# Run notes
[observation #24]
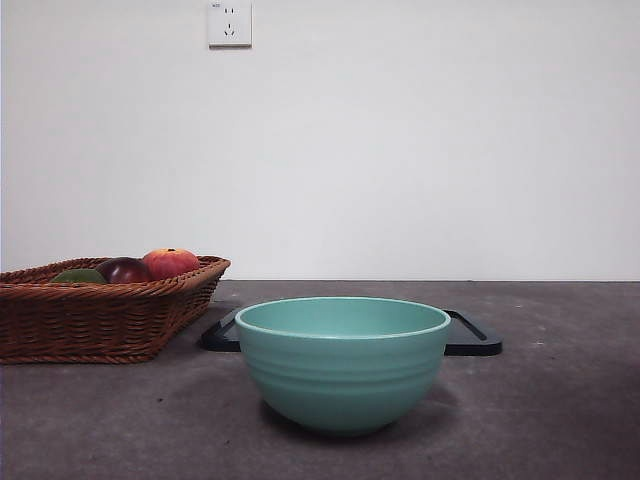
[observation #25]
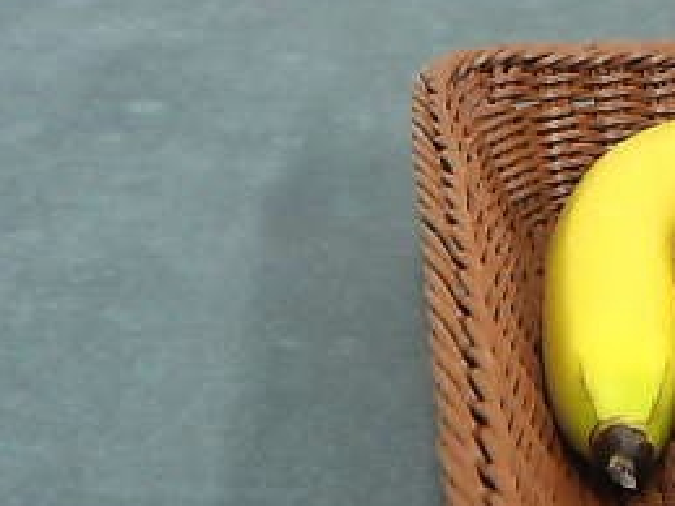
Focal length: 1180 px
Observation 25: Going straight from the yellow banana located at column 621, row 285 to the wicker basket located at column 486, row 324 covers six centimetres.
